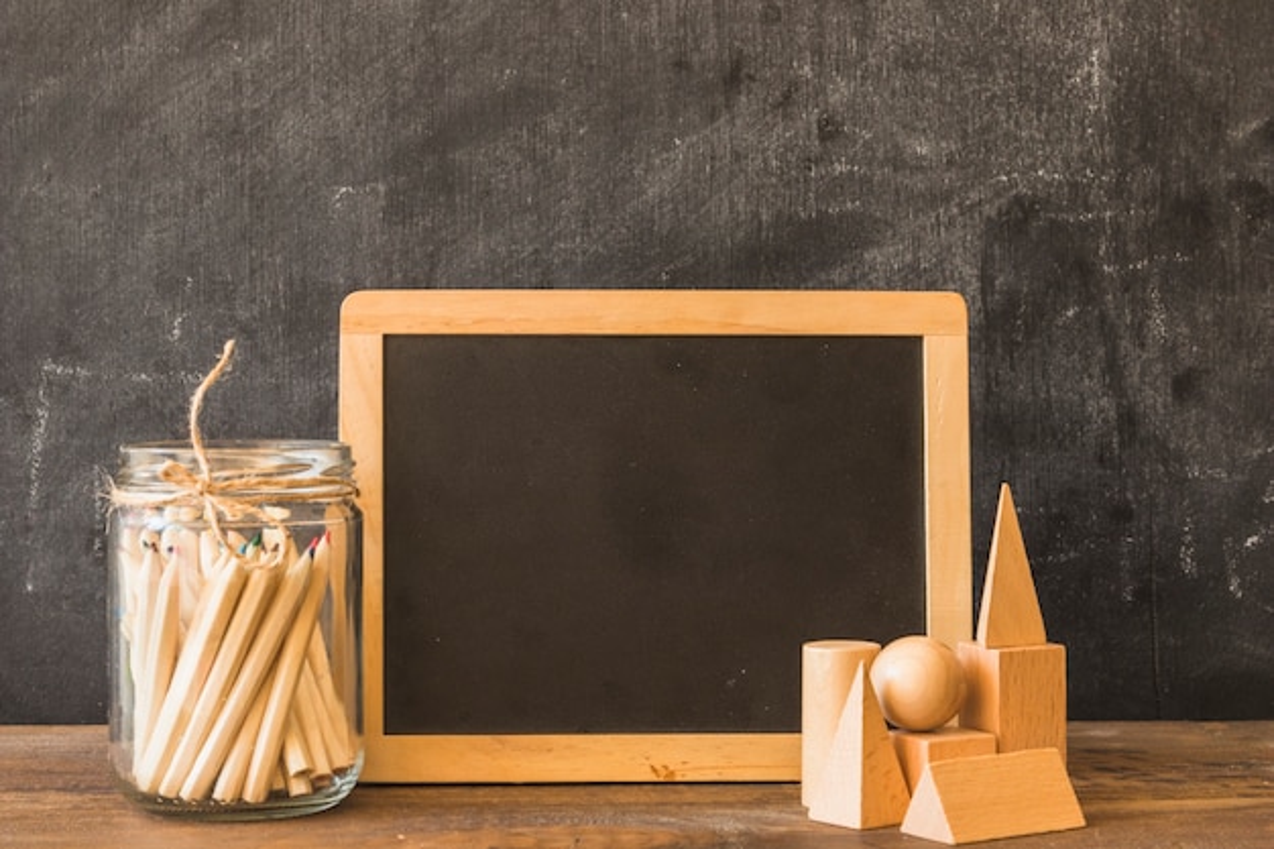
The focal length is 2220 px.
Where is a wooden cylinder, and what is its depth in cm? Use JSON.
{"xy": [825, 699], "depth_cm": 78.7}
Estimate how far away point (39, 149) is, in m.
0.948
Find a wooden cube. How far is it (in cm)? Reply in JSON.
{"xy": [1016, 695], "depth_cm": 79.2}
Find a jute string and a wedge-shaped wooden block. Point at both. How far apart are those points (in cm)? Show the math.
Jute string: pixel (233, 483), depth ≈ 77.5 cm
Wedge-shaped wooden block: pixel (994, 799), depth ≈ 75.1 cm
Gap in the image plane ≈ 28.2 cm
Depth gap = 77.5 - 75.1 = 2.4 cm
Distance = √(gap in the image plane² + depth gap²) = √(28.2² + 2.4²) = 28.3 cm
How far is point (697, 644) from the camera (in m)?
0.840
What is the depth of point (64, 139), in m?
0.948
